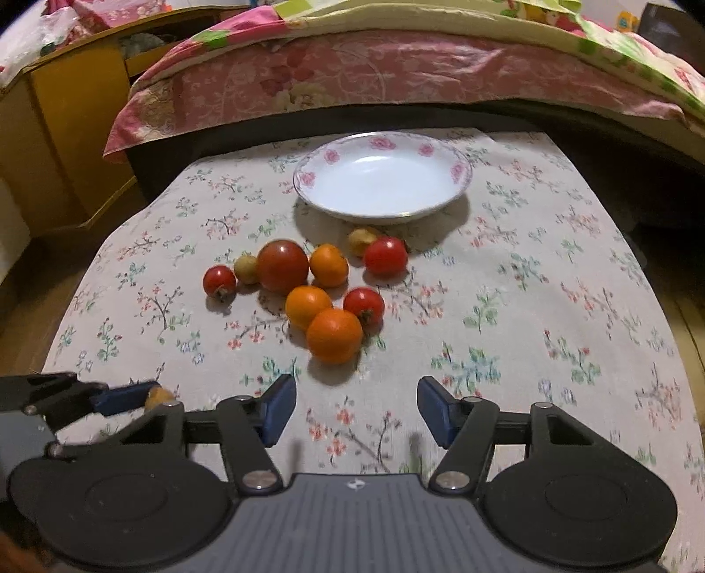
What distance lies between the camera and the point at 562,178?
1.054ft

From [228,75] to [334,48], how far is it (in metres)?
0.16

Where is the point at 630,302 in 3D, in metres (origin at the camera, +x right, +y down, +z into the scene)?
(0.233, -0.005, 0.208)

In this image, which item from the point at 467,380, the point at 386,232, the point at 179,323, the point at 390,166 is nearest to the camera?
the point at 467,380

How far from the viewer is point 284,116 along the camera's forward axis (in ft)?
1.33

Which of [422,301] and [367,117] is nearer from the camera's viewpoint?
[422,301]

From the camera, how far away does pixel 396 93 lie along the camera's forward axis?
365 millimetres

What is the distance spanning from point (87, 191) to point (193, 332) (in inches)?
31.98

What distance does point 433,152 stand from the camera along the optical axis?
0.34 meters

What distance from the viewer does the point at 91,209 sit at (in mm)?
676

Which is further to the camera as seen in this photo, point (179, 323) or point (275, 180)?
point (275, 180)

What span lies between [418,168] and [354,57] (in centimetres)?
18.9

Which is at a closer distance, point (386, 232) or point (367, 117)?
point (386, 232)

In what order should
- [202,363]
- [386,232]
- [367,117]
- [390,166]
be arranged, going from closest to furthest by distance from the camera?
[202,363], [386,232], [390,166], [367,117]

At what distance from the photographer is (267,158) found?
1.364ft

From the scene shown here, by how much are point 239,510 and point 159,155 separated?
59.5 cm

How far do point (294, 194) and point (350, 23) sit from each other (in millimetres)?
260

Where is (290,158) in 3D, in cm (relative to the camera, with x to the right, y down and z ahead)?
(-8.8, -20.1, 40.6)

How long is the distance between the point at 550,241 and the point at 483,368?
15.3 cm

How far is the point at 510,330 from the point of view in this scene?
0.21 m

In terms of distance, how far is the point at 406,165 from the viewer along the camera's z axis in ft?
1.14

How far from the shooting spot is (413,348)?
21.5 cm

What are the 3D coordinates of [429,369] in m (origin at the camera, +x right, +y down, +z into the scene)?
(0.047, 0.039, 0.204)
